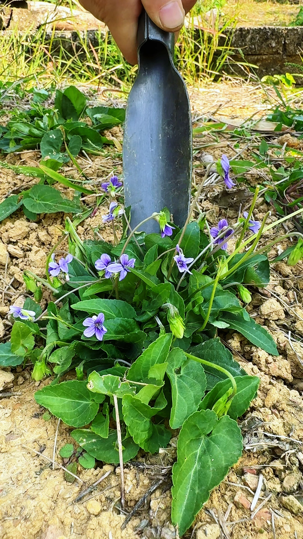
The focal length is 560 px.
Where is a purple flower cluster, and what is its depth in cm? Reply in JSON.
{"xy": [115, 265], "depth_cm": 29.7}
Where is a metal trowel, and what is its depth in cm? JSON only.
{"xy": [157, 133], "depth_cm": 37.1}
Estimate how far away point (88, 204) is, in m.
0.431
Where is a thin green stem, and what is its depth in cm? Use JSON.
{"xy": [212, 297], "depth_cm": 29.7}
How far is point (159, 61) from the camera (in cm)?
36.1
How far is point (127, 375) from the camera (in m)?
0.286
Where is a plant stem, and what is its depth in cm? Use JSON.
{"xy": [119, 451], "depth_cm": 26.9}
